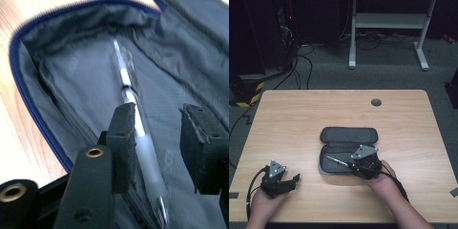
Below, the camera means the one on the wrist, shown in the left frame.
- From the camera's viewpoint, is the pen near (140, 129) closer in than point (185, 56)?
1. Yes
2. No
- 1. Yes
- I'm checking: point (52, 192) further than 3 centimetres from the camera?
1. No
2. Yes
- 2. Yes
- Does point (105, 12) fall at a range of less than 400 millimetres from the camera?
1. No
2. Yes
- 2. Yes
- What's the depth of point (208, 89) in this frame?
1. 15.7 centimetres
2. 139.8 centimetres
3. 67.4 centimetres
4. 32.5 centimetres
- 1. 15.7 centimetres
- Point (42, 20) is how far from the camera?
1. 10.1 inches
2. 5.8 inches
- 2. 5.8 inches
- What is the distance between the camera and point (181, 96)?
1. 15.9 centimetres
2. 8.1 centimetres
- 1. 15.9 centimetres
